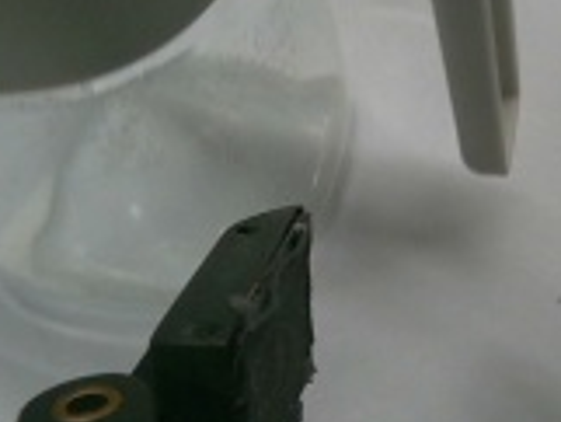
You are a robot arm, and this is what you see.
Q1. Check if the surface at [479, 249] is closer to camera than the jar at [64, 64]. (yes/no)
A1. no

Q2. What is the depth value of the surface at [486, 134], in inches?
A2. ~4.8 inches

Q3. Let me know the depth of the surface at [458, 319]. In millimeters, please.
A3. ~143 millimeters

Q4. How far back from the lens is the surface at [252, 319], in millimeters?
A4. ~80 millimeters

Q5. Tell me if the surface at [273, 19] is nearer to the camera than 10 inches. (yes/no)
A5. yes

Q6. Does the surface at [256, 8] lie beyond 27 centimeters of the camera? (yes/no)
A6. no

